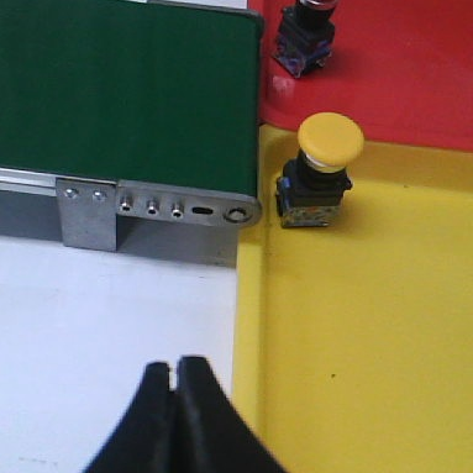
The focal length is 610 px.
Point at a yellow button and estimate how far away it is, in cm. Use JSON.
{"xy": [329, 137], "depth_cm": 34.5}
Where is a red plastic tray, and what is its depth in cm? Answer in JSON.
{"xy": [450, 64], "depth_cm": 49.6}
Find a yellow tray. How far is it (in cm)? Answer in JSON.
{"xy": [403, 357], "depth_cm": 35.8}
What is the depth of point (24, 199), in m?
0.403
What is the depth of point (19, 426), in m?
0.323
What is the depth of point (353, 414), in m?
0.338
